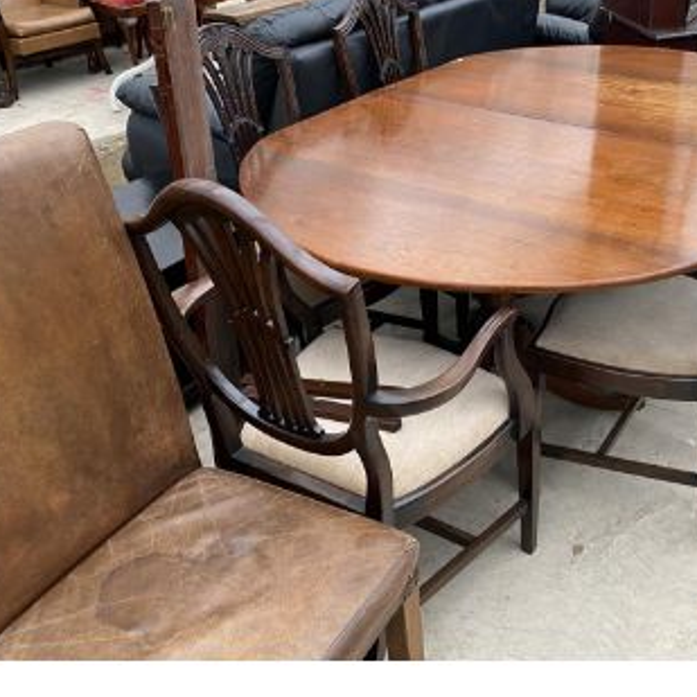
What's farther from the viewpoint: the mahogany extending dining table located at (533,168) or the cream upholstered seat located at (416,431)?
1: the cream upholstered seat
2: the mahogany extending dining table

2

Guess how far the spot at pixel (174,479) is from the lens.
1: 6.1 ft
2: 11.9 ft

1

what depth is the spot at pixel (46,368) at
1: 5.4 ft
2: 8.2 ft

1

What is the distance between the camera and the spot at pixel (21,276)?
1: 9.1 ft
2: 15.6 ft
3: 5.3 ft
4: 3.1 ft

3

